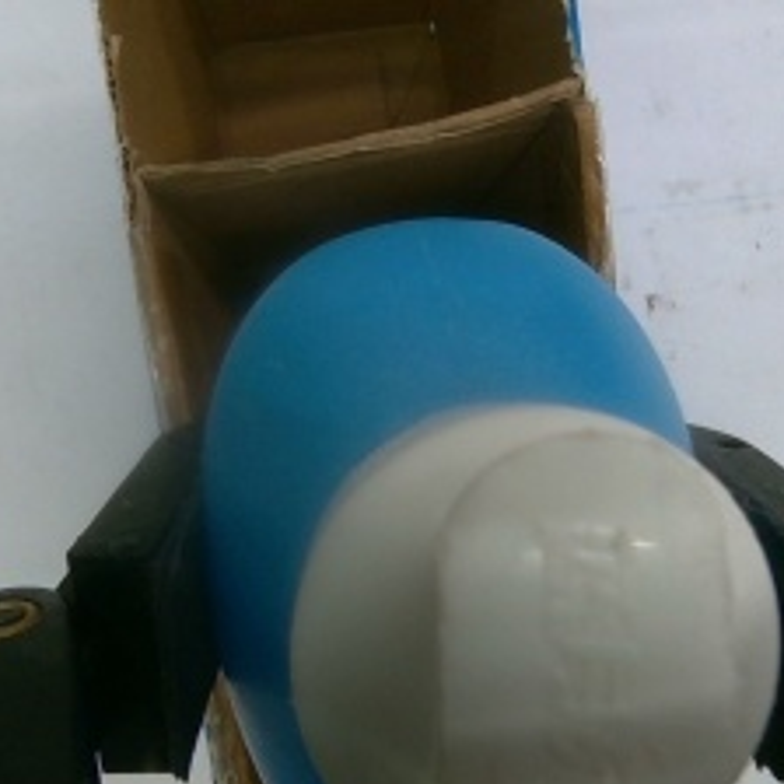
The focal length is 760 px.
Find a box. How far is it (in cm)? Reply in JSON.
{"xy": [327, 117], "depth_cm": 31.9}
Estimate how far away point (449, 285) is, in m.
0.083
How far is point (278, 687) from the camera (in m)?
0.077
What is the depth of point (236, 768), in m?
0.171
